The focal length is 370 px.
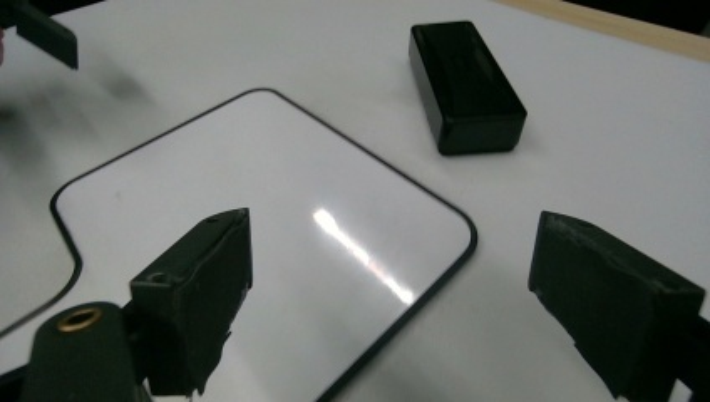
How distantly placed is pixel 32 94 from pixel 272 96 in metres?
0.213

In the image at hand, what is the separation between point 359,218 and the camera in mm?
192

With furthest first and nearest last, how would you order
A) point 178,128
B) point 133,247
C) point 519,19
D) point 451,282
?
point 519,19 → point 178,128 → point 133,247 → point 451,282

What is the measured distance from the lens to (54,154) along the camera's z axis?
0.822ft

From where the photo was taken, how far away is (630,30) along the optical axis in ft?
1.008

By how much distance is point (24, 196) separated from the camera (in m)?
0.225

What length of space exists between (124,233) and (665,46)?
0.409 m

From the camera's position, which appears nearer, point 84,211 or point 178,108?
point 84,211

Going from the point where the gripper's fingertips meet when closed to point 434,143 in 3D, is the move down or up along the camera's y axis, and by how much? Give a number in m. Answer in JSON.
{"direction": "up", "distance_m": 0.043}

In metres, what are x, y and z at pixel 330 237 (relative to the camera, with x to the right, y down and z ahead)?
(-0.012, 0.018, 0.186)

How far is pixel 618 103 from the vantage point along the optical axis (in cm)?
24.7

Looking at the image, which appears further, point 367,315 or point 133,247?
point 133,247

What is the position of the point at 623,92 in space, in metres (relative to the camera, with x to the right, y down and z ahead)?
(0.189, -0.076, 0.254)

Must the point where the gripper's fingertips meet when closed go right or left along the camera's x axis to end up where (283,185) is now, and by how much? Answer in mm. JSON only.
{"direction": "left", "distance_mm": 50}

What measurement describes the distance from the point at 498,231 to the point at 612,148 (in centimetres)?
10.2

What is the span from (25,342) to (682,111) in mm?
388

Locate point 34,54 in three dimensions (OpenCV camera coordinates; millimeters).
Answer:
(-313, -143, 354)

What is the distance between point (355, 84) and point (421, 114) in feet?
0.203

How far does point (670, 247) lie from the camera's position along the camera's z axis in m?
0.174

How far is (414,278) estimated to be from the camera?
0.167 metres

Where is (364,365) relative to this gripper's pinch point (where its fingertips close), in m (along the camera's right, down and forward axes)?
(-0.005, 0.059, 0.033)

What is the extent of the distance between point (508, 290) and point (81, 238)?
22.1 cm

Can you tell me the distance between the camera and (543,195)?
199 mm

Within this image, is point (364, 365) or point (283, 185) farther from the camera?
point (283, 185)

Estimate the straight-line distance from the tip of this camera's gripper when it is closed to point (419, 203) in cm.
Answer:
8.8

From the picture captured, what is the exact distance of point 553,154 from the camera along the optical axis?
219 millimetres

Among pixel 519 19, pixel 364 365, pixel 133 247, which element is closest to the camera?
pixel 364 365
